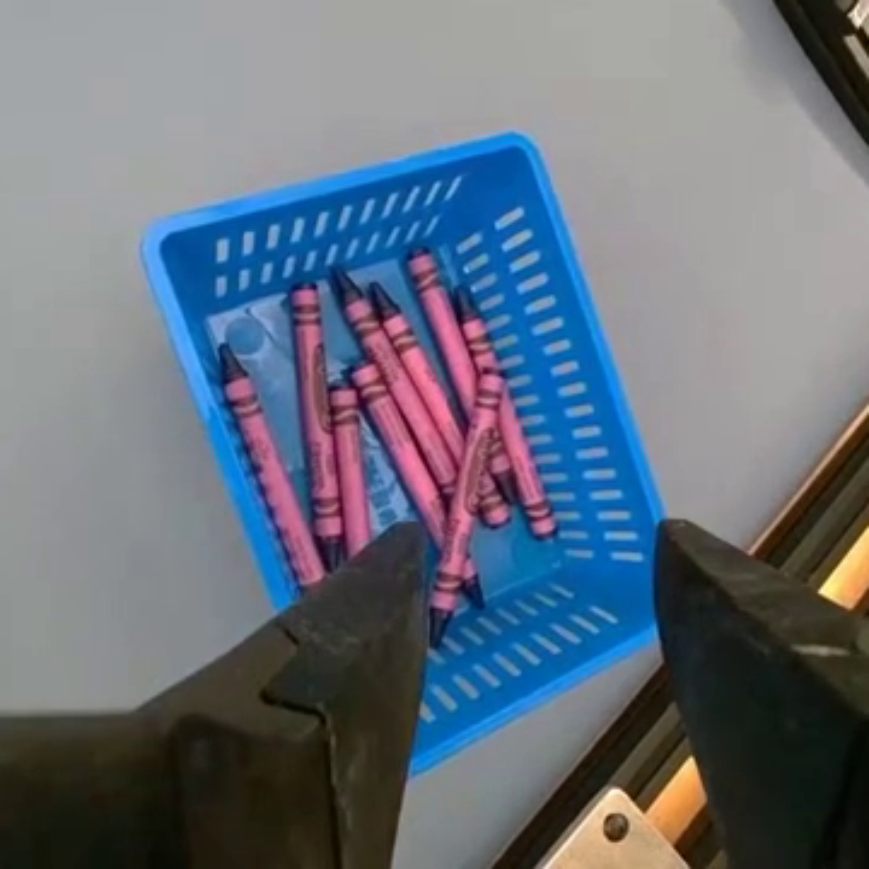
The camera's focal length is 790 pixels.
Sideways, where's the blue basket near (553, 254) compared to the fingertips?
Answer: Right by 0.013 metres.
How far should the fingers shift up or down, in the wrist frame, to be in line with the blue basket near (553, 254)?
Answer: Up by 0.023 metres.
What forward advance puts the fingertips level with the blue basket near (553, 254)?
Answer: Around 0.141 metres.
